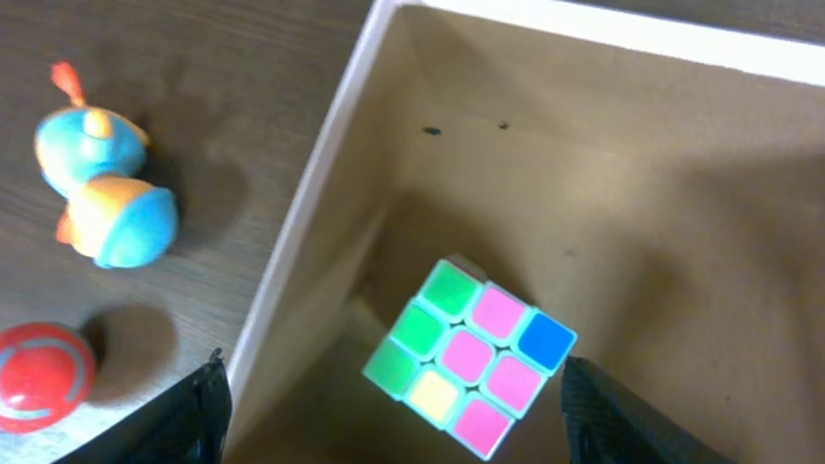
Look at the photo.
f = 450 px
alignment offset from the gripper axis to the container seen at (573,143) (cm):
right: 9.4; up: 1.6
sideways offset of the colourful puzzle cube seen at (474,349) from fingertips (cm):
right: 3.3
the container forward distance from tips along the approach axis (cm):
14.6
the colourful puzzle cube seen at (474,349) axial distance ahead of gripper (cm):
5.7
